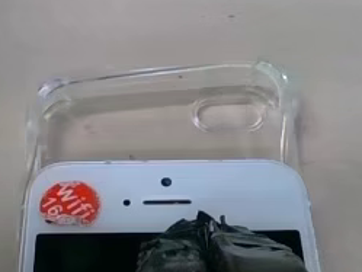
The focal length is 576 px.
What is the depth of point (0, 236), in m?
0.115
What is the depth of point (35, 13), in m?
0.134
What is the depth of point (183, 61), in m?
0.130
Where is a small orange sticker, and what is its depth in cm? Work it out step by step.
Position in the image: (69, 204)
Edges: (39, 204), (100, 204)
Apparent span = 100 - 39 = 61 px
Physical span ~ 1.2 cm
Distance = focal length * physical span / apparent span = 576 * 1.2 / 61 = 11.3 cm
